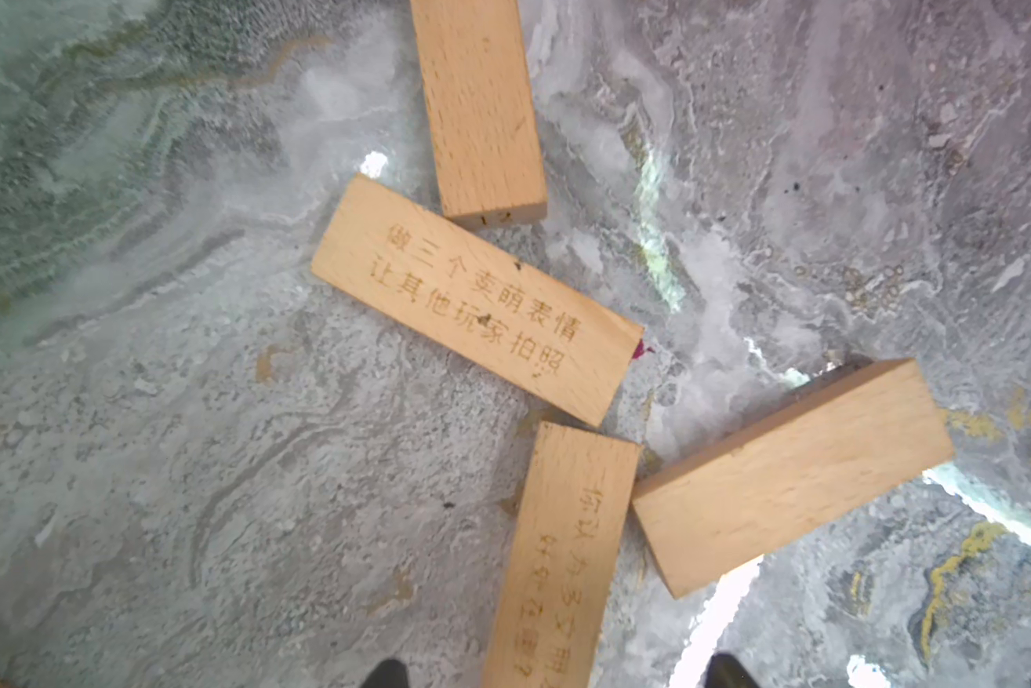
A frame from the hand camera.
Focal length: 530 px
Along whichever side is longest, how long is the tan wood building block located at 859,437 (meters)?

0.074 m

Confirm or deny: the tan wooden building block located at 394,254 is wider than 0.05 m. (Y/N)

N

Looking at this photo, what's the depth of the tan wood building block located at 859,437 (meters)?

0.125 m

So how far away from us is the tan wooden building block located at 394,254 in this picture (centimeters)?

12.0 cm

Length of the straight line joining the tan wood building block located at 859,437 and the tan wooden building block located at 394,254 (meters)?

0.116 m

